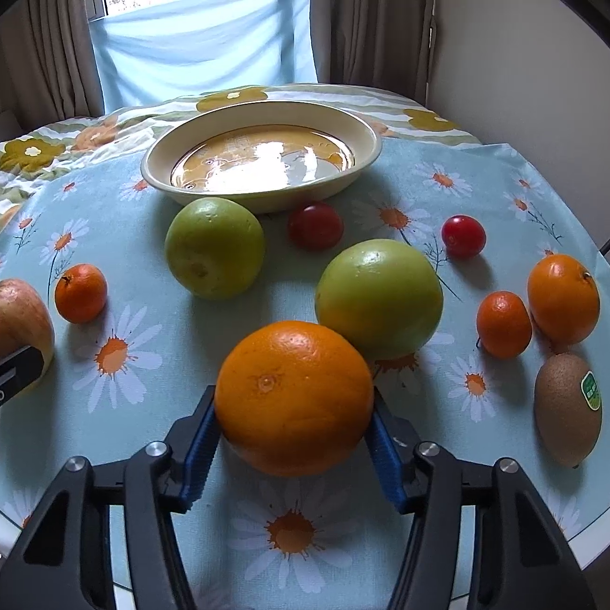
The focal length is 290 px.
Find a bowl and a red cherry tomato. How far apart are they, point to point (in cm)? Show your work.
Bowl: at (269, 155), depth ≈ 22.9 cm
Red cherry tomato: at (316, 225), depth ≈ 15.7 cm
Gap across the image ≈ 10.0 cm
Depth gap = 22.9 - 15.7 = 7.2 cm
Straight-line distance = sqrt(gap across the image^2 + depth gap^2) = sqrt(10.0^2 + 7.2^2) = 12.3 cm
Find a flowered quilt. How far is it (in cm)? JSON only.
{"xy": [81, 138], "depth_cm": 78.0}
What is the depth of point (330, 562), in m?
0.088
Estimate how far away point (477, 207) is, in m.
0.204
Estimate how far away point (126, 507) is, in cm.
5.1
